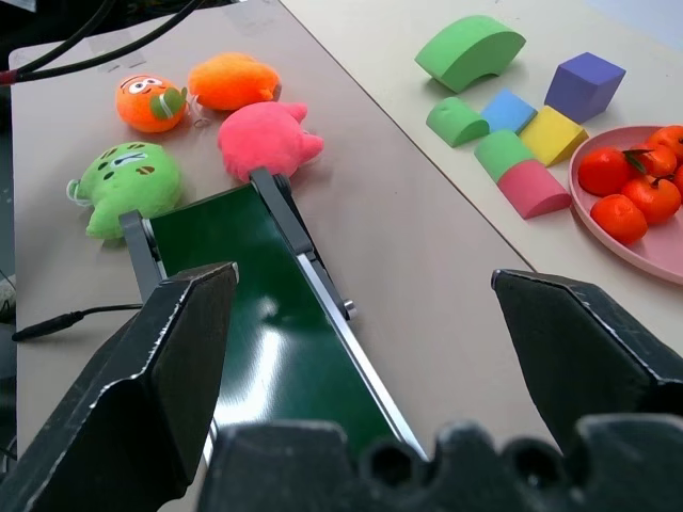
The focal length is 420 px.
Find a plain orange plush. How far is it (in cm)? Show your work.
Pixel: (233, 81)
Endpoints: (188, 93), (274, 70)
Apparent span = sqrt((274 - 188)^2 + (93 - 70)^2) = 89 px
Physical span: about 10.0 cm
Depth = focal length * physical span / apparent span = 420 * 10.0 / 89 = 47.2 cm
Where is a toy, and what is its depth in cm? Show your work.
Pixel: (151, 101)
Endpoints: (115, 96), (185, 113)
Apparent span = sqrt((185 - 115)^2 + (113 - 96)^2) = 72 px
Physical span: about 7.5 cm
Depth = focal length * physical span / apparent span = 420 * 7.5 / 72 = 43.8 cm
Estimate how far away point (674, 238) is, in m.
0.34
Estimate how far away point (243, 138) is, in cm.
38.1
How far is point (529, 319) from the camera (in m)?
0.09
